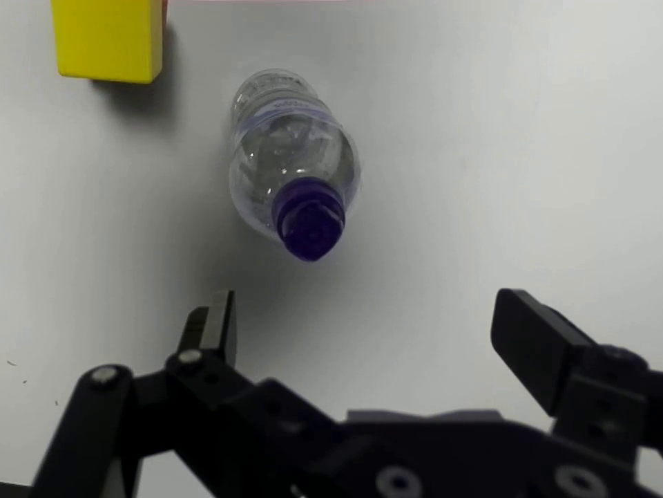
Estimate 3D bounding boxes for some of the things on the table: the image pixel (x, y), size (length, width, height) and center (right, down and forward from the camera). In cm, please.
1. clear plastic bottle: [295, 171], [6.6, 4.7, 24.8], [-3.3, -7.5, 29.9] cm

